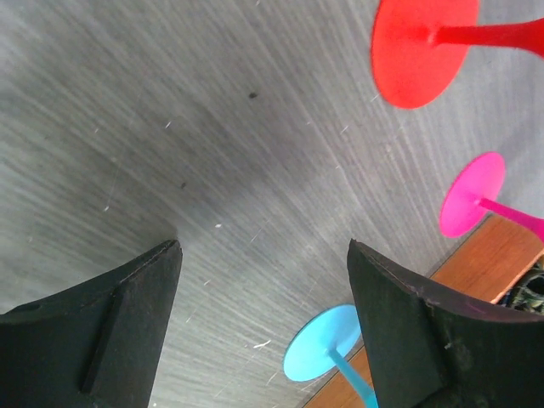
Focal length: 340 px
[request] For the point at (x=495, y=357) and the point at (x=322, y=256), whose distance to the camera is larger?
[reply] point at (x=322, y=256)
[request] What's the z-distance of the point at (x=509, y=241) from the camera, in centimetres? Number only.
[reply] 28.2
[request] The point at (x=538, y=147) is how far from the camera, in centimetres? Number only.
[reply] 28.9
